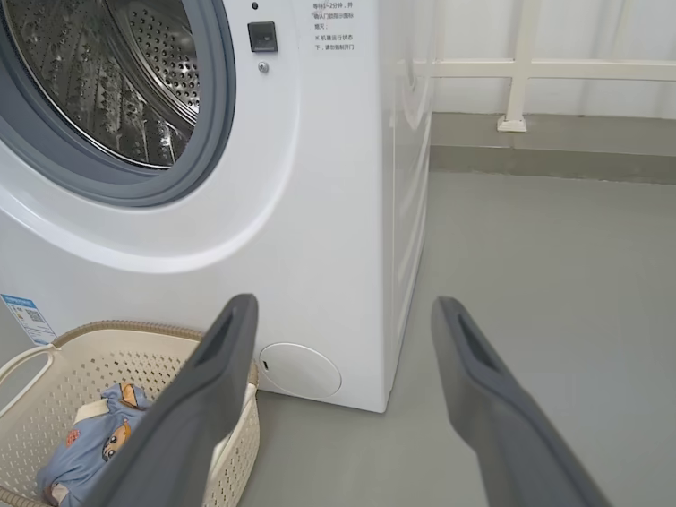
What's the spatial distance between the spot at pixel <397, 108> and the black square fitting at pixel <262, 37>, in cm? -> The actual distance between the spot at pixel <397, 108> and the black square fitting at pixel <262, 37> is close to 12.6 cm.
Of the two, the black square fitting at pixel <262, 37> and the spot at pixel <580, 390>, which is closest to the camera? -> Comparing how far the black square fitting at pixel <262, 37> and the spot at pixel <580, 390> are from the camera, the nearer is the black square fitting at pixel <262, 37>.
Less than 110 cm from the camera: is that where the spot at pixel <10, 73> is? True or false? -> True
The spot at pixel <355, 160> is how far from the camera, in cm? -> Along the camera's viewing axis, the spot at pixel <355, 160> is 34.9 cm out.
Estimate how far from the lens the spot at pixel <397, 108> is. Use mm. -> The spot at pixel <397, 108> is at a depth of 378 mm.
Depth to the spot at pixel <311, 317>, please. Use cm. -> The estimated depth of the spot at pixel <311, 317> from the camera is 47.3 cm.
